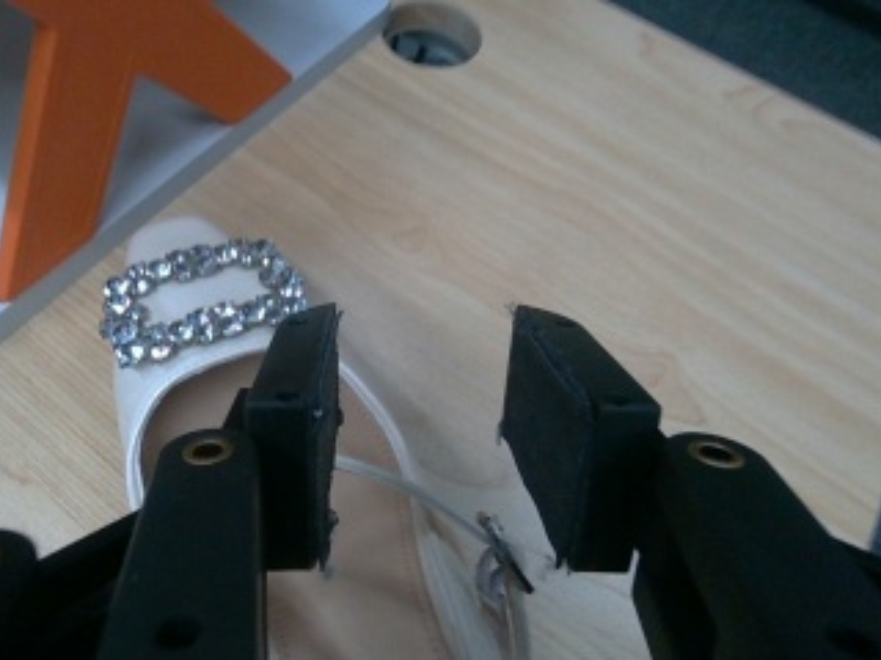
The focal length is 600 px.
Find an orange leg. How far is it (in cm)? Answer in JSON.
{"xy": [108, 42], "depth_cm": 16.9}
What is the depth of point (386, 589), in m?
0.180
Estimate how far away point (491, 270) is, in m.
0.234
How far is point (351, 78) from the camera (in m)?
0.274
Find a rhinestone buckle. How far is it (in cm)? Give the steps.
Position in the image: (150, 339)
Edge pixels: (101, 328), (289, 267)
Size in pixels = √((289 - 101)² + (328 - 267)²) = 198 px
True size ≈ 5.6 cm
Distance from the camera = focal length × true size / size in pixels = 600 × 5.6 / 198 = 17.0 cm
